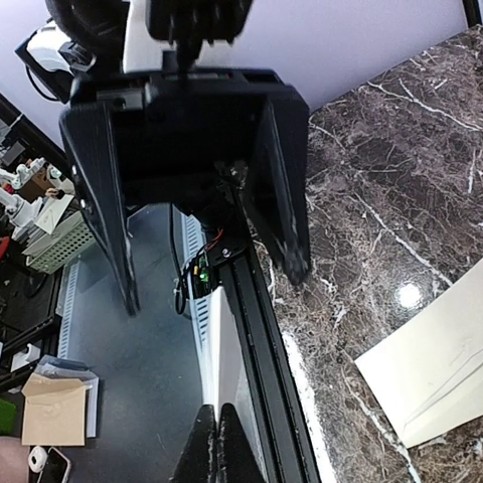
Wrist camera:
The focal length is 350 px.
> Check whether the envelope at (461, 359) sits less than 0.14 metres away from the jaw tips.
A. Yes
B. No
B.
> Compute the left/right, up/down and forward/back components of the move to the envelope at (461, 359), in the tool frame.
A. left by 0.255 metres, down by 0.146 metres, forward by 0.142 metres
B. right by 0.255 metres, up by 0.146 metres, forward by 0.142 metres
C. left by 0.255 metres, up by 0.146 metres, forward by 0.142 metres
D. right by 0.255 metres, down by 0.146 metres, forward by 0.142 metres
D.
